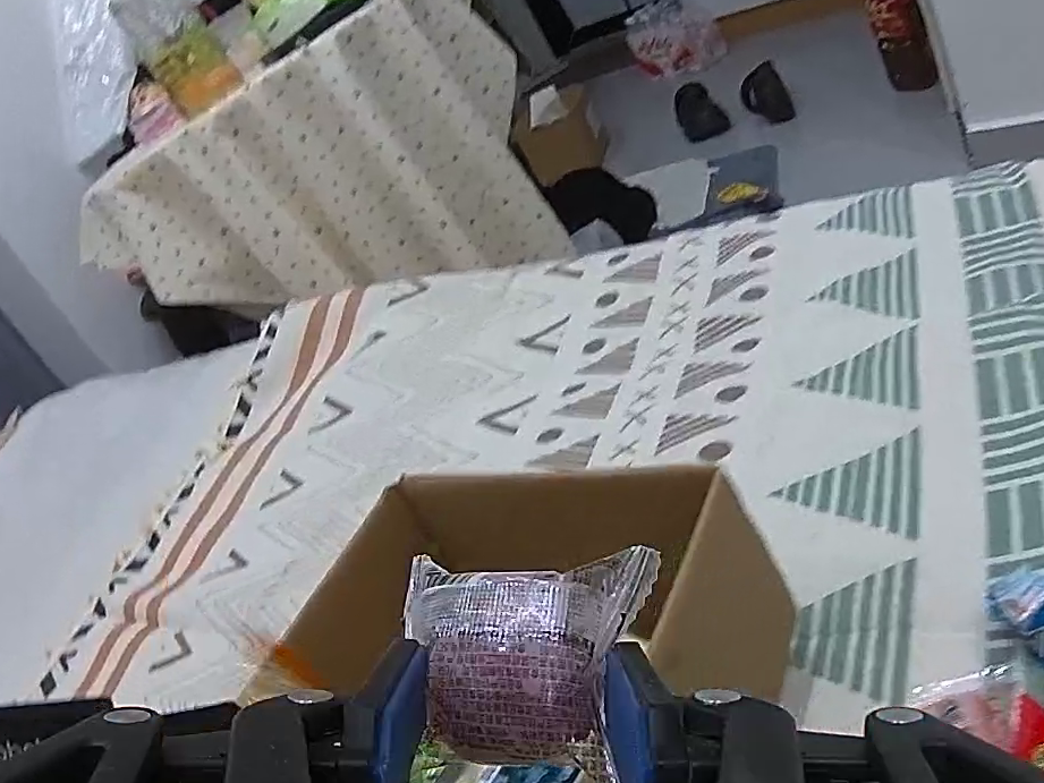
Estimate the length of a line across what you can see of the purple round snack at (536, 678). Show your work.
Actual size ≈ 3.1 cm
Endpoints: (530, 571), (542, 761)
Size in the image = √((542 - 530)² + (761 - 571)²) = 190 px
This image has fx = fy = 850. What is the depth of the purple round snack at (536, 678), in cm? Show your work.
Depth = focal length · actual size / size in the image = 850 · 3.1 / 190 = 13.9 cm
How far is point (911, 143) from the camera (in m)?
1.463
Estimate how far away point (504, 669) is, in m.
0.129
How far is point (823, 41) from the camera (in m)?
2.043
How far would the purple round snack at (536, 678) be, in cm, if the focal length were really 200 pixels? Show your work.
Depth = focal length · actual size / size in the image = 200 · 3.1 / 190 = 3.3 cm
